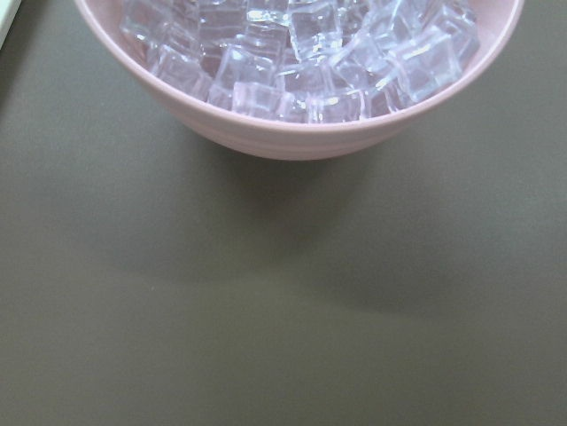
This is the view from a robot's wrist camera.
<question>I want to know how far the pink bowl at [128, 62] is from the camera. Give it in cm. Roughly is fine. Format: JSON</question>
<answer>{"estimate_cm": 16}</answer>
